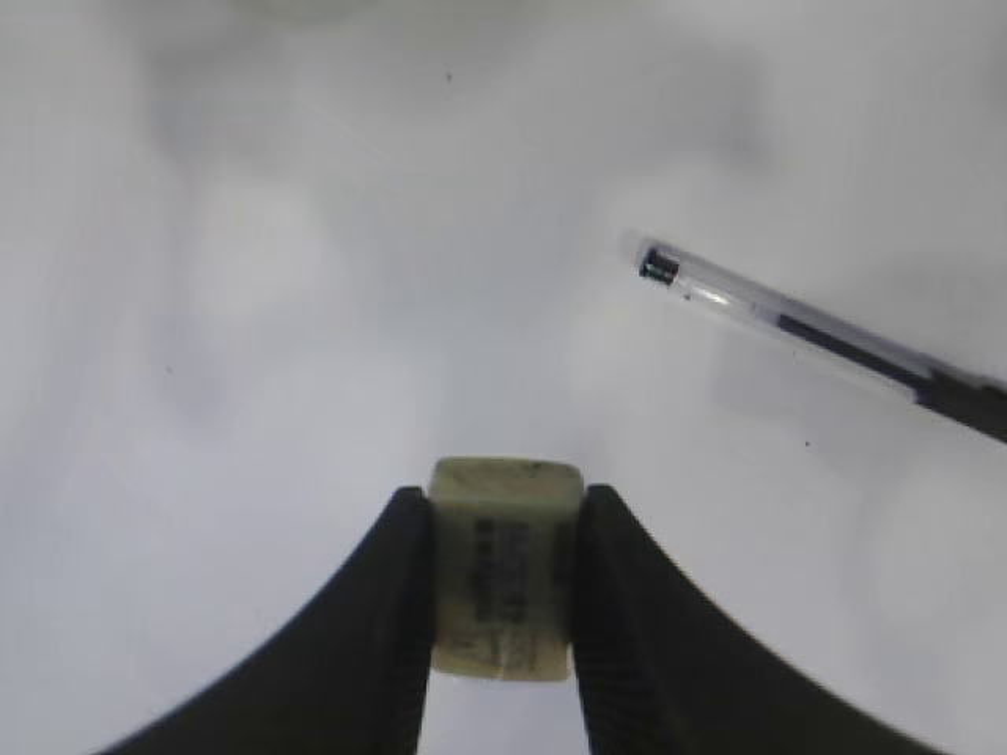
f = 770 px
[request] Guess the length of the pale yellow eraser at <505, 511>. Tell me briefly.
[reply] Roughly 0.032 m.
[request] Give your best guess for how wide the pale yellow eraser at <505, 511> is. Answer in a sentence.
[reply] It's about 0.019 m across.
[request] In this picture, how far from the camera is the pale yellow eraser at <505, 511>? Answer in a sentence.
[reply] It's 0.104 m away.
